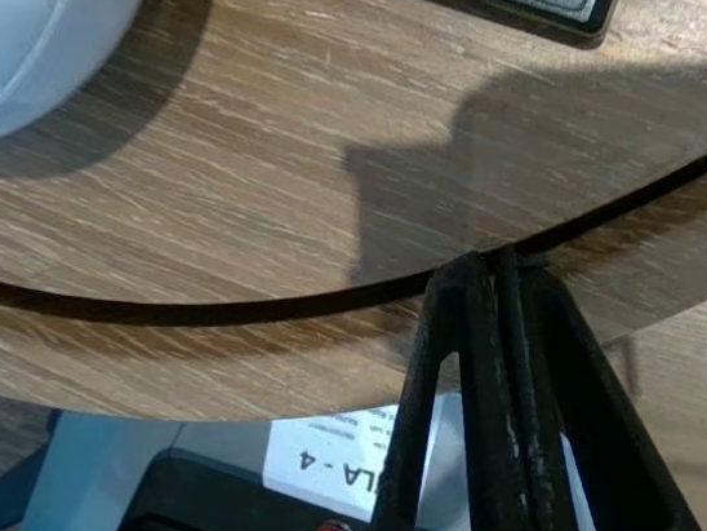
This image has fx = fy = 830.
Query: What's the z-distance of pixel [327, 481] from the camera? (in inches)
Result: 19.0 in
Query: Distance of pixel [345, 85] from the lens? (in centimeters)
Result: 13.9 cm
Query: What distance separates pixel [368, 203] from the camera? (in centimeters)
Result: 14.1 cm
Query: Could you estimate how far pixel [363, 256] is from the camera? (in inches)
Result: 5.6 in
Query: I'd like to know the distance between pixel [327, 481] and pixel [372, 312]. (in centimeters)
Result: 36.0 cm
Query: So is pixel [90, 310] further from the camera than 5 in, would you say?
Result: yep
